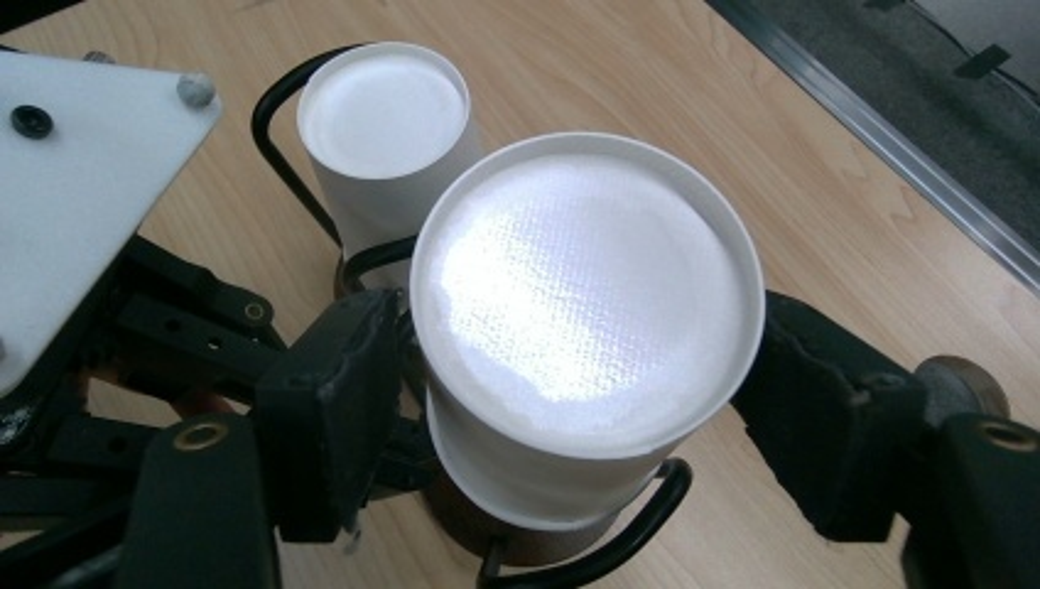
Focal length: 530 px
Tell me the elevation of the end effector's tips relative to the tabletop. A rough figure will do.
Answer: approximately 17 cm
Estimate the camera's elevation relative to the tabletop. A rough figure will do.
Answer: approximately 28 cm
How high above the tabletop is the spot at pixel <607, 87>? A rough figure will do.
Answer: approximately 0 cm
